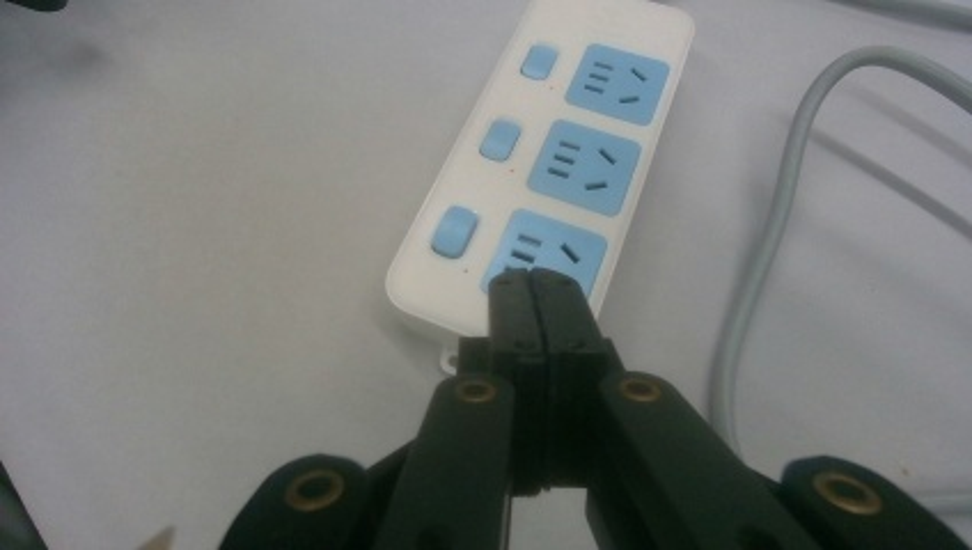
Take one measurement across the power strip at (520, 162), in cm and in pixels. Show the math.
Real size ≈ 7.0 cm
Endpoints: (461, 133), (629, 217)
Size in the image = √((629 - 461)² + (217 - 133)²) = 188 px
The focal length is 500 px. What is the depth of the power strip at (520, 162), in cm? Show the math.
Depth = focal length × real size / size in the image = 500 × 7.0 / 188 = 18.6 cm
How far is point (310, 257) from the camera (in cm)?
20.1
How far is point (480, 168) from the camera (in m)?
0.181
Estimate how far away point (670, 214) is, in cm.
20.4
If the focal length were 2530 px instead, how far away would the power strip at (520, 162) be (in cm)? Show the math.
Depth = focal length × real size / size in the image = 2530 × 7.0 / 188 = 94.2 cm
